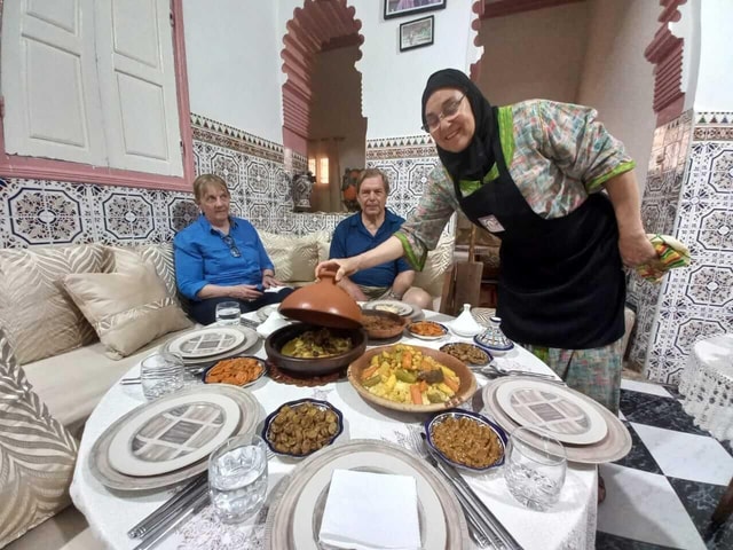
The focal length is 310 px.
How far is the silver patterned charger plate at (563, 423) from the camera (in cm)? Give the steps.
Endpoints: (485, 384), (629, 452)
Physical span ≈ 32.2 cm
Span in the image = √((629 − 485)² + (452 − 384)²) = 159 px
Distance from the camera = focal length × physical span / span in the image = 310 × 32.2 / 159 = 62.8 cm
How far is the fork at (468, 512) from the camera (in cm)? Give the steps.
Endpoints: (410, 425), (484, 549)
Physical span ≈ 24.2 cm
Span in the image = √((484 − 410)² + (549 − 425)²) = 144 px
Distance from the camera = focal length × physical span / span in the image = 310 × 24.2 / 144 = 52.1 cm
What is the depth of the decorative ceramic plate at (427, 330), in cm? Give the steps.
Endpoints: (406, 329), (447, 329)
Physical span ≈ 15.8 cm
Span in the image = 447 − 406 = 41 px
Distance from the camera = focal length × physical span / span in the image = 310 × 15.8 / 41 = 119.5 cm
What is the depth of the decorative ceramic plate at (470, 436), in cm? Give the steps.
Endpoints: (425, 439), (507, 439)
Physical span ≈ 17.3 cm
Span in the image = 507 − 425 = 82 px
Distance from the camera = focal length × physical span / span in the image = 310 × 17.3 / 82 = 65.4 cm
